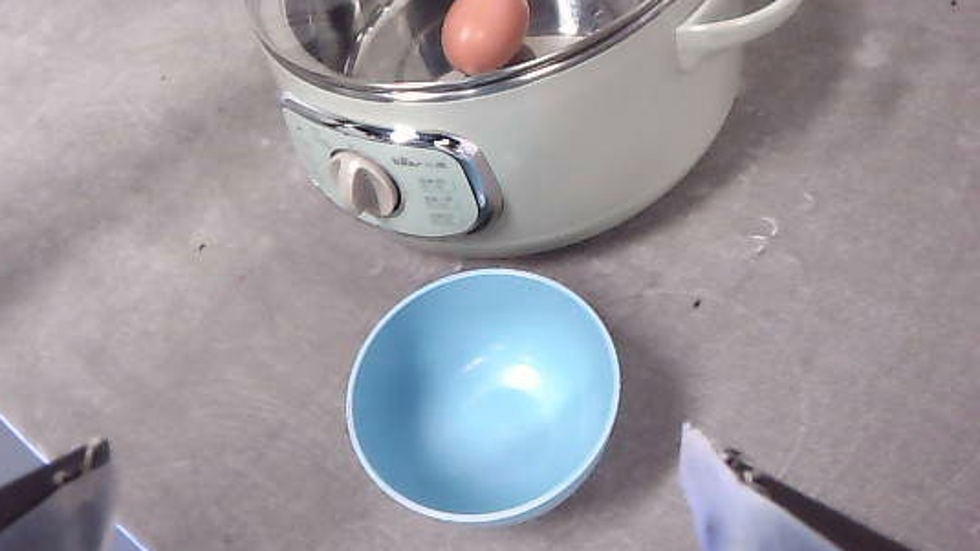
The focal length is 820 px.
The vertical direction in the image that takes the gripper toward the brown egg is up.
The answer for where the blue bowl @ (480,401) is vertically in the image relative to the brown egg is down.
Sideways direction for the brown egg to reach alignment with the gripper, in image terms: left.
